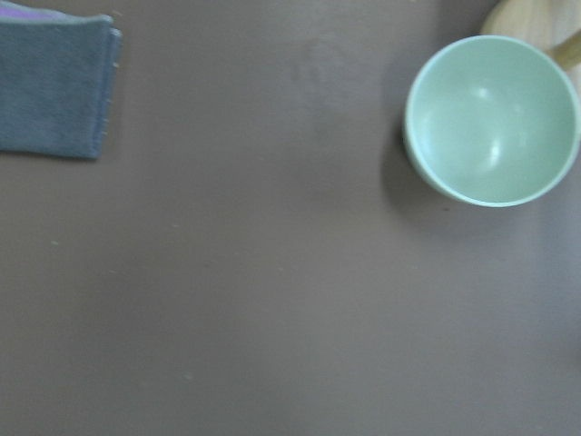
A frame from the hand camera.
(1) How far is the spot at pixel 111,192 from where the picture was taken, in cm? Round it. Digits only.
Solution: 36
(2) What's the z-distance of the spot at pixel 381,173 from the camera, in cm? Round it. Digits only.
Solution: 37
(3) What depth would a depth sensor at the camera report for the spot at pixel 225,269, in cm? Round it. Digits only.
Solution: 36
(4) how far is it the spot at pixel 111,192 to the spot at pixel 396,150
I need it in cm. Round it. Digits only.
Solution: 25
